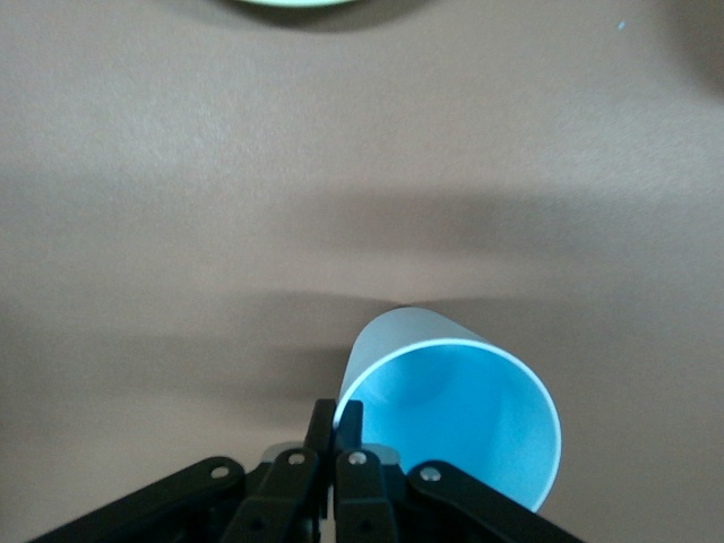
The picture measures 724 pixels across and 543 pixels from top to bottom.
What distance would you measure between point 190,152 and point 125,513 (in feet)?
0.520

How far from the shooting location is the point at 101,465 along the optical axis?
240 millimetres

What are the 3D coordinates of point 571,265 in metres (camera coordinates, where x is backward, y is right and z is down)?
(-0.223, 0.105, -0.006)

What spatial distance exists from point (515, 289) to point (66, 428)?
25.0 cm

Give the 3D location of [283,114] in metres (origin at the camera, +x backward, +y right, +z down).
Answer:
(-0.202, -0.038, -0.075)

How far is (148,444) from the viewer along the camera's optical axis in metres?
0.238

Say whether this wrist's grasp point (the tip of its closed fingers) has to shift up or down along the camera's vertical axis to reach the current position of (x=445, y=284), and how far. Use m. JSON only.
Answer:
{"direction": "up", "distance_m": 0.058}

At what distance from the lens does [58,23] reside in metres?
0.191

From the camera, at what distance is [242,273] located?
0.218m

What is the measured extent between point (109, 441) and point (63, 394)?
35 mm

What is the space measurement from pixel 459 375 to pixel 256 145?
0.145 metres

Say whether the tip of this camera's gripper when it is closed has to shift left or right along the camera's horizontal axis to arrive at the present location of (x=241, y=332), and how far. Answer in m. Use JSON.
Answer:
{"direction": "left", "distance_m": 0.053}

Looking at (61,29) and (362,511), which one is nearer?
(362,511)

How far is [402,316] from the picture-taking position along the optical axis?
20.4 centimetres

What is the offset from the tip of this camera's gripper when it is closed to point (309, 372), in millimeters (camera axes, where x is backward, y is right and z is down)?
(-67, -19, -11)

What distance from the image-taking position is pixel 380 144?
0.207 meters

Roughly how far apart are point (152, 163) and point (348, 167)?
0.093 meters

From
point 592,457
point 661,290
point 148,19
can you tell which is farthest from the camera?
point 592,457

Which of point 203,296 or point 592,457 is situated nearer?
point 203,296

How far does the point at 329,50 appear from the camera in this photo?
0.646 feet

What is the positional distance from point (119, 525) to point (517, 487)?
0.398 feet

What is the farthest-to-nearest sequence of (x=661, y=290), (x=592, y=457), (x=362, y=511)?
1. (x=592, y=457)
2. (x=661, y=290)
3. (x=362, y=511)

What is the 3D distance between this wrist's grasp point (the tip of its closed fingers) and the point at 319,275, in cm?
8.5

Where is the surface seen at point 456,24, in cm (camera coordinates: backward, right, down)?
(-19.6, 4.1, -11.4)

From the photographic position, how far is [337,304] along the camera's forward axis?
22.3 centimetres

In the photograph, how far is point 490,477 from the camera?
163 mm

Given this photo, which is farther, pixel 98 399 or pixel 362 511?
pixel 98 399
